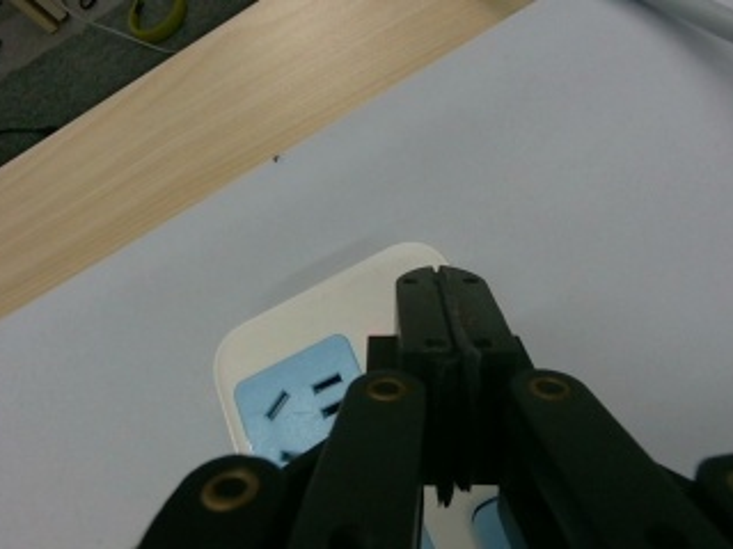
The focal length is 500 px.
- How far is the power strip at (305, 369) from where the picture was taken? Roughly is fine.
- 13 centimeters
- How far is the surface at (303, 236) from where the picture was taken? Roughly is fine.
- 18 centimeters
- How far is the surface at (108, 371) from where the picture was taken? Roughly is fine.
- 19 centimeters
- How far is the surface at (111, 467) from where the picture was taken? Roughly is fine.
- 17 centimeters
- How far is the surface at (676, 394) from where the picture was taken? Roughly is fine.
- 13 centimeters
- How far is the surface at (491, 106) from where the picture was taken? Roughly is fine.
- 17 centimeters
